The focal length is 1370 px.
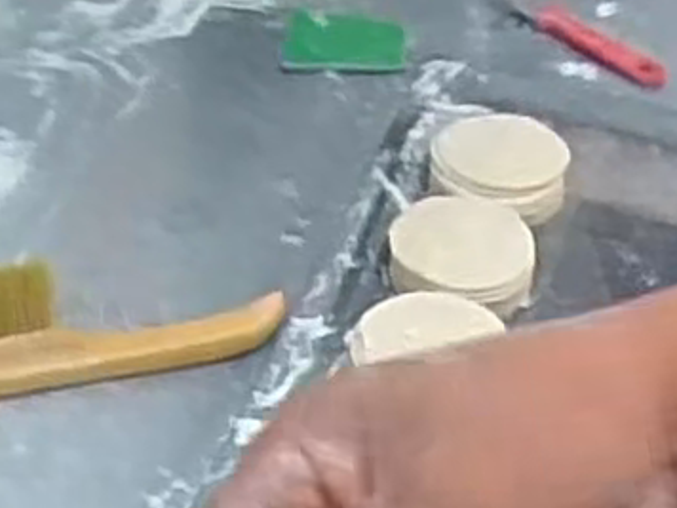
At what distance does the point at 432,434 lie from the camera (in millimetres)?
331

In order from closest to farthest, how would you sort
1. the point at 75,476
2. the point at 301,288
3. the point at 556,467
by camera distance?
the point at 556,467 → the point at 75,476 → the point at 301,288

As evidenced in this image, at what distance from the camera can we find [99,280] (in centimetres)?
88.6

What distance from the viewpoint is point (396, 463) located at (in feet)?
1.090

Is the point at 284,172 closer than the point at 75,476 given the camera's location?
No

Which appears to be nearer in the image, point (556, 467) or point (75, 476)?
point (556, 467)

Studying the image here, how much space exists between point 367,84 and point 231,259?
21.1 centimetres

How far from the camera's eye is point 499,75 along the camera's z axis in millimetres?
1039

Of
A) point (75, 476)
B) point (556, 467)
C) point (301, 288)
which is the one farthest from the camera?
point (301, 288)

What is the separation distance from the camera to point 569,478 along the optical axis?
0.325 metres

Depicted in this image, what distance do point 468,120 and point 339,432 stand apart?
0.634m

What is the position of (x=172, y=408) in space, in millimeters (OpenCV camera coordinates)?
(-97, 90, 792)

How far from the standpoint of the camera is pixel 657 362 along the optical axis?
1.138 ft

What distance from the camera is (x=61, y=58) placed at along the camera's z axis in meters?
1.053

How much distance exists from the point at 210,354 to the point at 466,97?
0.311 m

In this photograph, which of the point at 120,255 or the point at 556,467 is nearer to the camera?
the point at 556,467

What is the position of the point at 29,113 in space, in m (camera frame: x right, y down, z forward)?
(-0.225, -0.103, 0.997)

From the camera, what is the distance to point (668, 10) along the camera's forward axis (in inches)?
46.71

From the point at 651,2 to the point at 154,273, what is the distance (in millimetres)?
537

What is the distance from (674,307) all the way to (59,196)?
2.094 ft

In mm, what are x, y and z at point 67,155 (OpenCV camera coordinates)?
(-193, -70, 975)

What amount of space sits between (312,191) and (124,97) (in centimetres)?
17.6

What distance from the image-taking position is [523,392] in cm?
33.5
